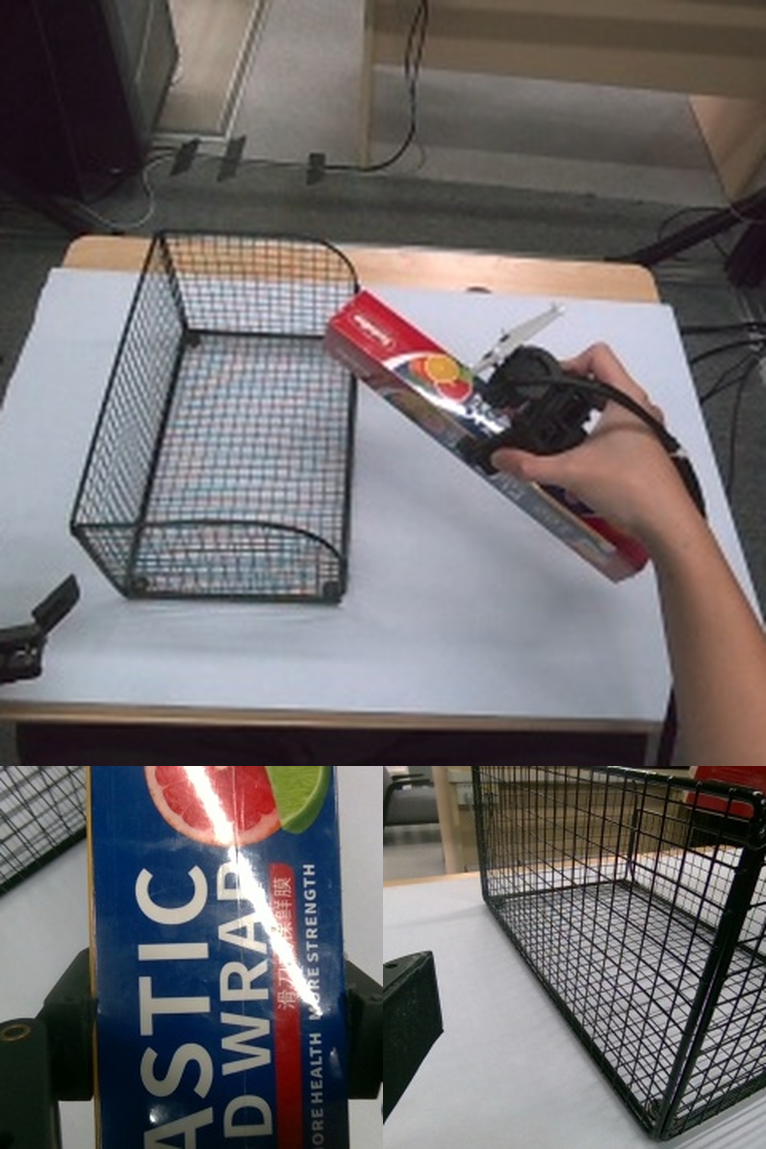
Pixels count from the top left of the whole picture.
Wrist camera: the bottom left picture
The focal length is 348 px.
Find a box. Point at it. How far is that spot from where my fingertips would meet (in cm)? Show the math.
Where the fingertips would meet: pixel (213, 977), depth ~ 11.2 cm
Box: pixel (215, 958), depth ~ 7.7 cm
Forward = object depth - fingertip depth = 7.7 - 11.2 = -3.5 cm
Right of the fingertips ~ -0.2 cm
Down from the fingertips ~ -0.6 cm
Distance = sqrt(forward**2 + right**2 + down**2) = sqrt((-3.5)**2 + (-0.2)**2 + (-0.6)**2) = 3.6 cm
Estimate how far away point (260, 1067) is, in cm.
7.7
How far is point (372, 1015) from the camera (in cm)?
7.5
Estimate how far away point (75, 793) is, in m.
0.23
